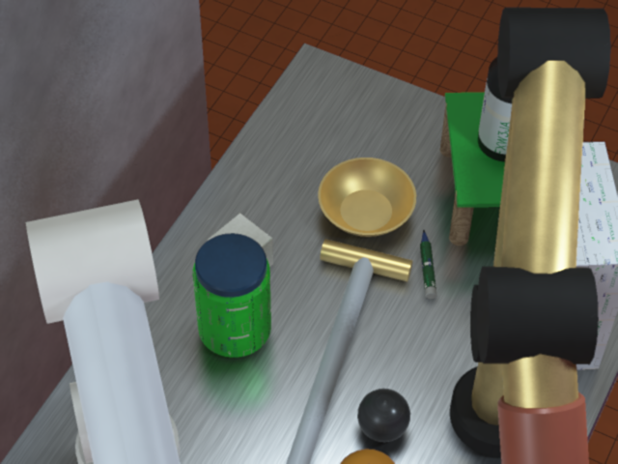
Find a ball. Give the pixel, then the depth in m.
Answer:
(383, 415), 1.564 m

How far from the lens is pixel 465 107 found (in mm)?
1783

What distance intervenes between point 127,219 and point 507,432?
0.356 meters

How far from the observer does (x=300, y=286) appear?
1.732 m

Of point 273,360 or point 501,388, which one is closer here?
point 501,388

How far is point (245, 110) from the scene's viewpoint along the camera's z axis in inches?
117.41

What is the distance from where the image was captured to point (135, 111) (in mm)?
1984

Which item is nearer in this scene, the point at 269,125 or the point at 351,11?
the point at 269,125

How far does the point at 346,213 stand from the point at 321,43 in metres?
1.360

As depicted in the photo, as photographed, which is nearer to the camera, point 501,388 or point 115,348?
point 115,348

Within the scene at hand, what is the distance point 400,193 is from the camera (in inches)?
70.84

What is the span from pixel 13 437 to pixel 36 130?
0.513 metres

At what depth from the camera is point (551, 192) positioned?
1.187m

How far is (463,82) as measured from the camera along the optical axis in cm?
303.5

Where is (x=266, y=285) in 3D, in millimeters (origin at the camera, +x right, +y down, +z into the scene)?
(-48, 60, 1590)

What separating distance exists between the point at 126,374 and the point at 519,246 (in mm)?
337

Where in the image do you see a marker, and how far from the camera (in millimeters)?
(428,267), 1734 millimeters

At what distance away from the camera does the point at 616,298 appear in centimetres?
154.7

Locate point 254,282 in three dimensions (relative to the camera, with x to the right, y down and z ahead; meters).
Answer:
(-0.060, 0.056, 1.568)
